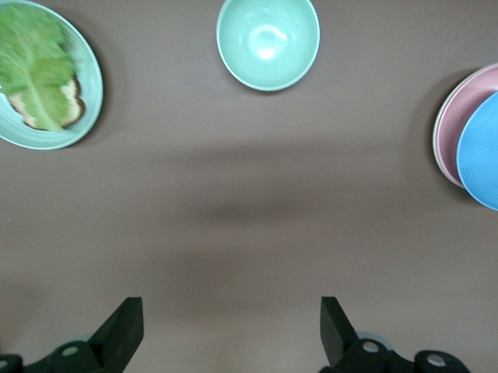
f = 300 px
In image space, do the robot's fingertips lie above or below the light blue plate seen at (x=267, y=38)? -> below
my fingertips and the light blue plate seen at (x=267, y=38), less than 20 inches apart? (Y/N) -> Y
